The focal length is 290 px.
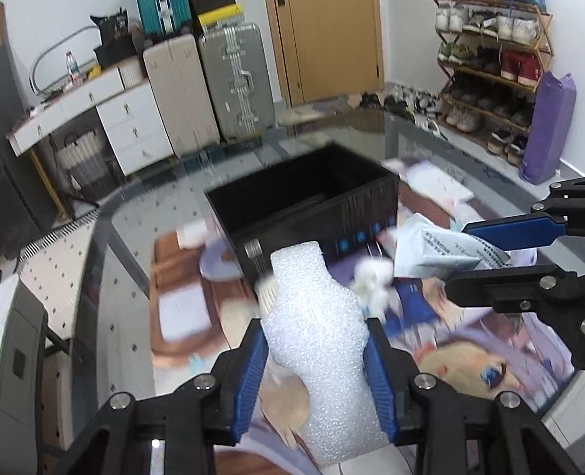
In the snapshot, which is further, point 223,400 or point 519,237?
point 519,237

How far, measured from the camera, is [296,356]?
0.10 m

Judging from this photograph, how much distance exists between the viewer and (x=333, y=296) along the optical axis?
0.11 meters

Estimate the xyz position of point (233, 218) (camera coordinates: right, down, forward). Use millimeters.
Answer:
(-68, -22, 329)

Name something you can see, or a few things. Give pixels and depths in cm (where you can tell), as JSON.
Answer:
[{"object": "open black box", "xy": [303, 206]}, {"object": "shoe rack", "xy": [488, 68], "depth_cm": 103.8}]

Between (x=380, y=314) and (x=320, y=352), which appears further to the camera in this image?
(x=380, y=314)

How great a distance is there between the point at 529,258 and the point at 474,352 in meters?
0.15

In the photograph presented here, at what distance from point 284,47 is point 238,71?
26.44 inches

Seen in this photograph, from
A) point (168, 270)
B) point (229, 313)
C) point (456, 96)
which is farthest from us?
point (456, 96)

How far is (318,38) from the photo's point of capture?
5.993ft

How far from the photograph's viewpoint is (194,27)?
4.111ft

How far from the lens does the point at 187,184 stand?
22.81 inches

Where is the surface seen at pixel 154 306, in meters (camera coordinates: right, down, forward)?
(-0.154, 0.074, 0.291)

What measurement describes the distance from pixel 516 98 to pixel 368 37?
1.36 meters

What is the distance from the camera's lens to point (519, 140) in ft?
3.59

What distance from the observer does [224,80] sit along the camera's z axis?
139.9 cm

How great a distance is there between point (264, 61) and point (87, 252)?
4.650ft

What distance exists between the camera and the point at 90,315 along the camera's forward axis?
30.8 cm
